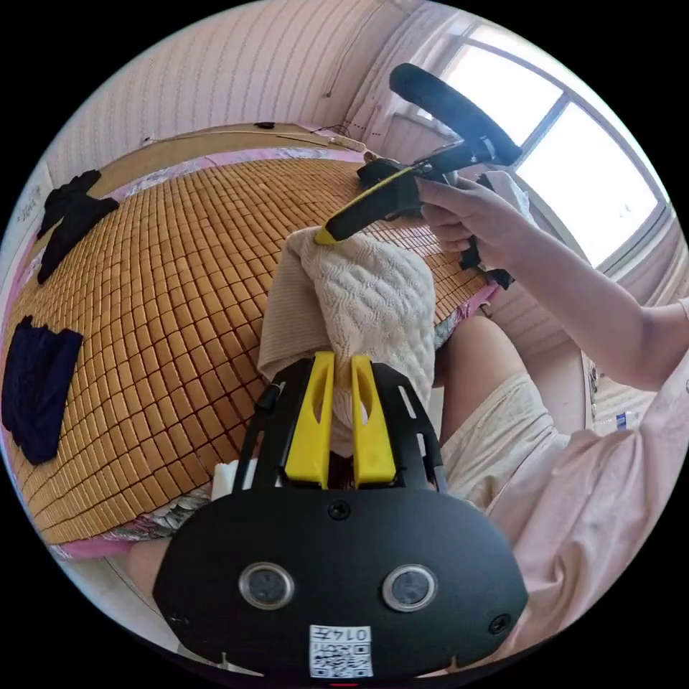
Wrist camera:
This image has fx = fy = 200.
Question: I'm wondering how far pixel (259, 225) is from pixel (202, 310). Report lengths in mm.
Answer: 265 millimeters

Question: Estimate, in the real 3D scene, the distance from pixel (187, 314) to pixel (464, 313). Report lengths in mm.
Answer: Roughly 685 millimeters in a straight line.

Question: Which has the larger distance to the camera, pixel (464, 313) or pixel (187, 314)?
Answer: It's pixel (464, 313).

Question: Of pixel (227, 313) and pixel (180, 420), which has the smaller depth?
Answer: I'd say pixel (180, 420).

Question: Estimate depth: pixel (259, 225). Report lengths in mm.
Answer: Depth: 404 millimeters.

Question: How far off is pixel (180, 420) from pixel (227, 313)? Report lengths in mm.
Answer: That's roughly 182 millimeters.

